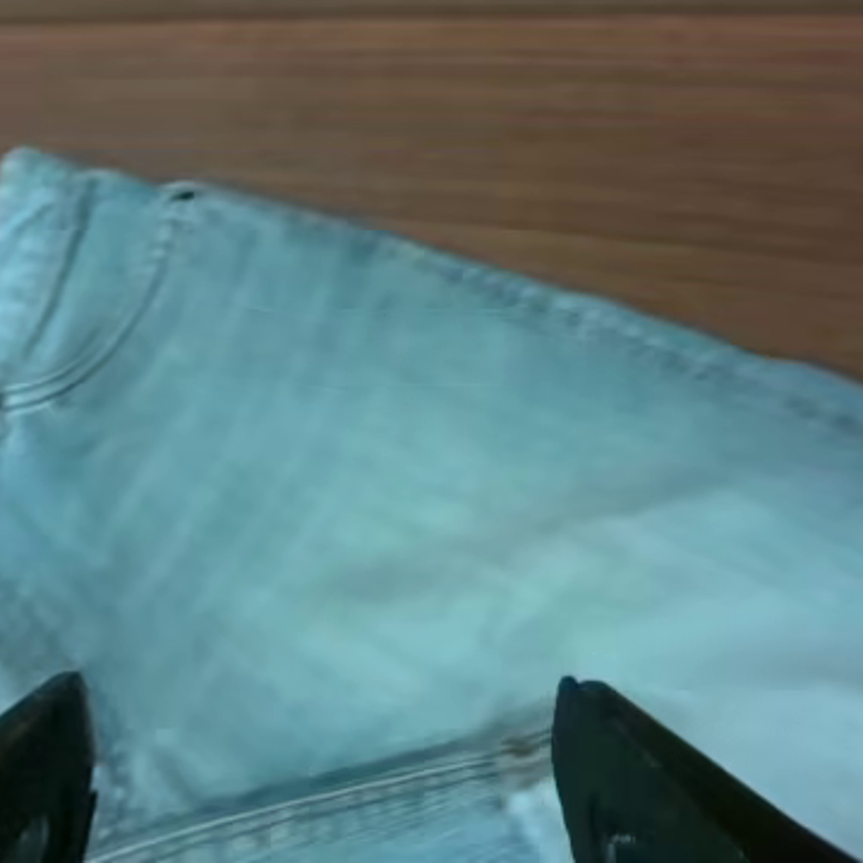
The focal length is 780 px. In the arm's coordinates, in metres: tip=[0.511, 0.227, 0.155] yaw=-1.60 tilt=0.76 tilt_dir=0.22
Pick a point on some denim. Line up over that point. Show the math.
Denim: at (296, 475)
Going straight down, the gripper lands at: (461, 690)
Error right in the picture ~ -0.057 m
Error up in the picture ~ 0.073 m
Picture right, in the arm's axes = (cos(yaw), sin(yaw)) = (cos(-1.60), sin(-1.60)) = (-0.029, -1.000)
Picture up, in the arm's axes = (-sin(yaw), cos(yaw)) = (1.000, -0.029)
Move = error right * picture right + error up * picture up = -0.057 * (-0.029, -1.000) + 0.073 * (1.000, -0.029) = (0.075, 0.055) m
New position = tip + move = (0.511, 0.227) + (0.075, 0.055) = (0.586, 0.282) m
Length of the move = sqrt(0.075**2 + 0.055**2) = 0.093 m
Lined up already (within 0.02 m)? 0.093 >= 0.02, so no
